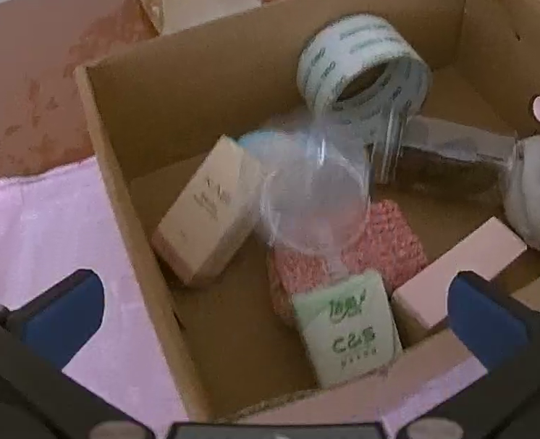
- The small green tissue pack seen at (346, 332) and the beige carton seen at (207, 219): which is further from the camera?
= beige carton
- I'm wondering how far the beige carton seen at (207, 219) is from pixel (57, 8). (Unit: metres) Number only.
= 0.361
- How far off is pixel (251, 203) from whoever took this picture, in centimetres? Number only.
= 29.1
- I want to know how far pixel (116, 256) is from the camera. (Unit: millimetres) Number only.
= 333
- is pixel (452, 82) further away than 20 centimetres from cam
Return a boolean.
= true
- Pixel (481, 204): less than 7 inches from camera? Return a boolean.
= false
